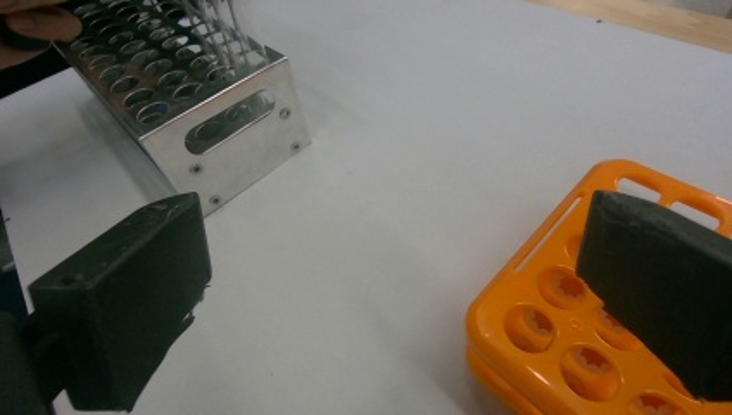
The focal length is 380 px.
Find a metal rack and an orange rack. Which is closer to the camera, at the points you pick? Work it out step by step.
Metal rack: at (199, 104), depth: about 21.6 cm
Orange rack: at (553, 338), depth: about 13.6 cm
Compare the depths: 13.6 < 21.6
Closer to the camera: orange rack
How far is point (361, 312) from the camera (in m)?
0.20
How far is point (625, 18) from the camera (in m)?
0.38
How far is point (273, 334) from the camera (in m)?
0.20
